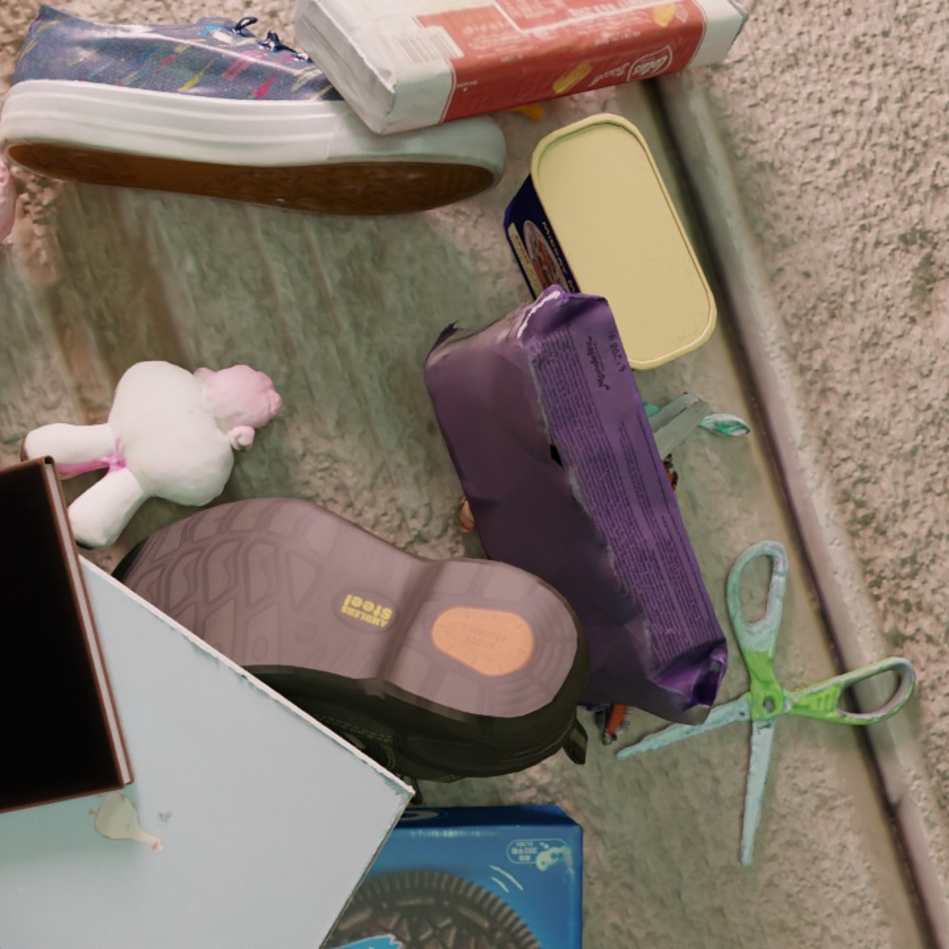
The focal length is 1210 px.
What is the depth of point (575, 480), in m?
0.53
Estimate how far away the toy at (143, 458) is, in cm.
57.8
